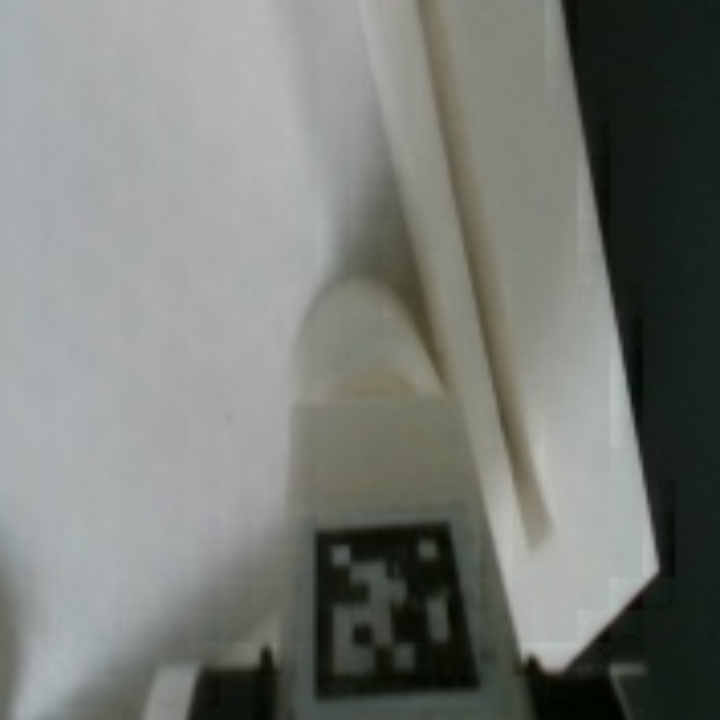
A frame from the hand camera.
What depth does the camera see pixel column 689, row 547 at? Answer in a sentence.
The distance between the camera and pixel column 689, row 547 comes out to 177 mm.
Estimate the true distance between pixel column 140, row 205 and the round corner socket @ column 376, row 327. Answer in a sentence.
distance from pixel column 140, row 205 to the round corner socket @ column 376, row 327 is roughly 51 mm
Between pixel column 498, row 6 and pixel column 120, row 294, what's the distance? Answer in a sentence.
Measured point to point, pixel column 498, row 6 and pixel column 120, row 294 are 84 mm apart.
From the viewpoint of this shot, is the round corner socket @ column 376, row 327 under 70 mm away?
No.
Compute the depth of pixel column 140, row 205 in camera coordinates. Answer in a sentence.
Seen from the camera, pixel column 140, row 205 lies at a depth of 134 mm.
Does pixel column 498, row 6 lie farther from the camera than pixel column 120, row 294?
No.
How far from the camera would you say pixel column 534, row 303 is? Answer in a sentence.
In camera coordinates, pixel column 534, row 303 has a depth of 126 mm.
